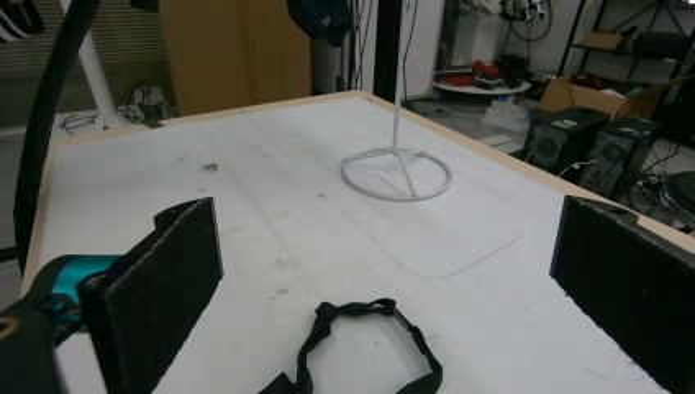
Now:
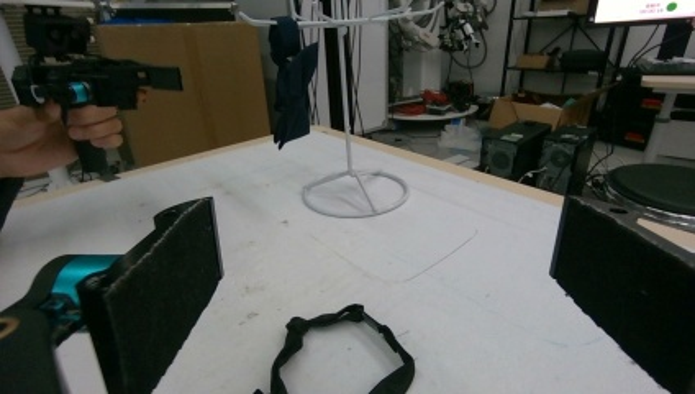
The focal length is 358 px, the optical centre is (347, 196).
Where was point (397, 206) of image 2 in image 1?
[439, 193]
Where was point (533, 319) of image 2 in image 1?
[573, 342]
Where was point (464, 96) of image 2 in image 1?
[518, 71]
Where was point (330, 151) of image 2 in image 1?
[373, 123]
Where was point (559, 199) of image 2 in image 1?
hidden
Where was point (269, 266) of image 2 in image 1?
[302, 242]
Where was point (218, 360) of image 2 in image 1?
[246, 333]
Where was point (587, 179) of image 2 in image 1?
[639, 178]
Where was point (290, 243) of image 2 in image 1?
[325, 220]
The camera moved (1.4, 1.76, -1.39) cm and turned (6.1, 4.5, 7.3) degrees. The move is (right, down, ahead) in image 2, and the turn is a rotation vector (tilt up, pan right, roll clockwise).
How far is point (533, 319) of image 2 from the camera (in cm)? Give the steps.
Same point in image 1: (573, 342)
Lens distortion: small
Without the rotation = (573, 342) rotated by (-6.1, -4.5, -7.3) degrees = (563, 351)
Disparity in y = 351 - 319 = 32 px
Pixels from centre = 351 - 196 = 155 px
Depth = (focal length * move down - pixels from centre * move ahead) / disparity = (358 * 1.76 - 155 * (-1.39)) / 32 = (630.08 - (-215.45)) / 32 = 845.53 / 32 = 26.4 cm
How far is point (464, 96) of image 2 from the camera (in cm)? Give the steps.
Same point in image 1: (518, 71)
Lens distortion: small
Without the rotation = (518, 71) rotated by (-6.1, -4.5, -7.3) degrees = (466, 98)
Disparity in x = 466 - 464 = 2 px, too small to triangulate
Depth by eye: about 315.5 cm
